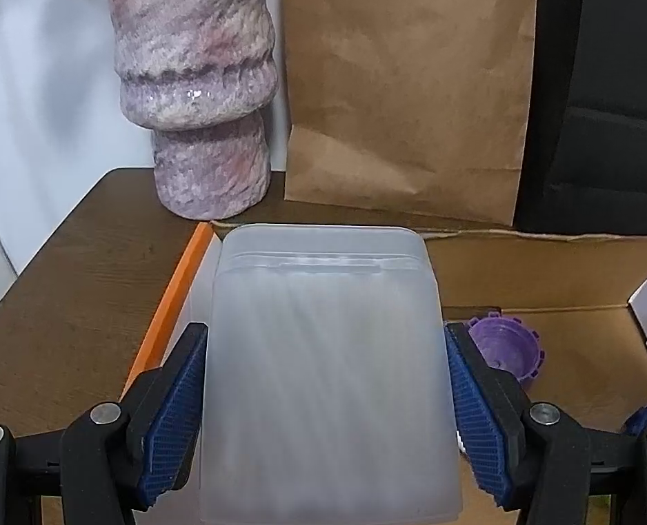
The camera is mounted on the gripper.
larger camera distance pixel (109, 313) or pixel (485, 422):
Pixel (109, 313)
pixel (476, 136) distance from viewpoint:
0.311m
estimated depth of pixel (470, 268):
0.251m
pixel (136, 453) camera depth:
0.066m
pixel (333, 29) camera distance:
0.292m
